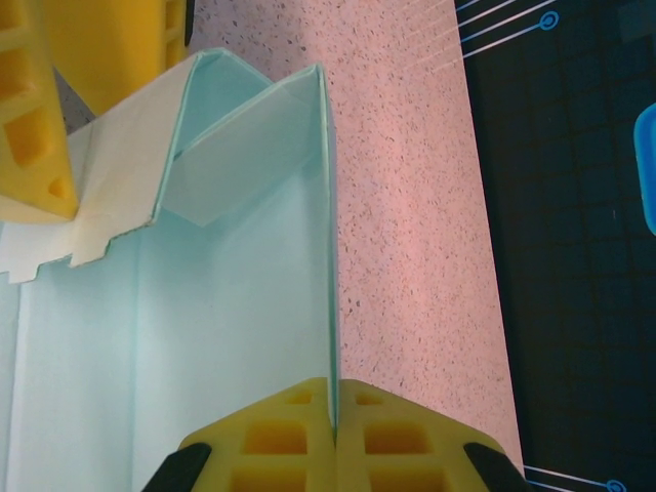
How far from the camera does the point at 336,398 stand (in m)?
0.074

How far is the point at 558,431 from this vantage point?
46.1cm

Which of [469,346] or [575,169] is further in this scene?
[575,169]

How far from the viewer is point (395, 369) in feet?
0.973

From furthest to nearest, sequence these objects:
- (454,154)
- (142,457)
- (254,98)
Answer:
(454,154), (142,457), (254,98)

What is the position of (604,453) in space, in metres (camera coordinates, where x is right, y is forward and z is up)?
(0.299, 0.433, -0.222)

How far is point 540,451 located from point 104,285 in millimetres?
521

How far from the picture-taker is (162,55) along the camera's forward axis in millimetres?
118

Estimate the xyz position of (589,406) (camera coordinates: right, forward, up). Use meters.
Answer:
(0.286, 0.436, -0.172)

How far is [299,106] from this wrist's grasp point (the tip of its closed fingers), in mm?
73

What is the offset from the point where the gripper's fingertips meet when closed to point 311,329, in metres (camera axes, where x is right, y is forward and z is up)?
(-0.007, 0.034, 0.009)

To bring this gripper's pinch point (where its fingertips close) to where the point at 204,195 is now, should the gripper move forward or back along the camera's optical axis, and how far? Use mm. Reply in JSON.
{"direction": "forward", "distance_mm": 45}

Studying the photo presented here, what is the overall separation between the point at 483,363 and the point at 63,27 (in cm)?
41.9

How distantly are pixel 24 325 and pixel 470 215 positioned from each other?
0.390 metres

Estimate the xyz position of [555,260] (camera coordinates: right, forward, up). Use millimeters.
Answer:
(250, 441, -12)

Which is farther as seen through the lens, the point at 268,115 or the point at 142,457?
the point at 142,457

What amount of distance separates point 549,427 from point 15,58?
1.841 feet

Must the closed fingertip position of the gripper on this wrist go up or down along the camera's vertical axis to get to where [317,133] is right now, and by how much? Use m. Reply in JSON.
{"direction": "up", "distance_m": 0.067}

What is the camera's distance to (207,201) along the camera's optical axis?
0.142 m

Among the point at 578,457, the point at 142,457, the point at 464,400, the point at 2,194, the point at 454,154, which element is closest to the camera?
the point at 2,194

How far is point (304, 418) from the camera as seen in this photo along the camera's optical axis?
72 mm

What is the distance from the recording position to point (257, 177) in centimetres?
13.1

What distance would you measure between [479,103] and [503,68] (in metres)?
0.043

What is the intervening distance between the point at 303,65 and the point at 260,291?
17.4 cm

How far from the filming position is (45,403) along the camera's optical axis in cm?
14.2

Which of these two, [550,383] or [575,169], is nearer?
[575,169]

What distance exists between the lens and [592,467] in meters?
0.441
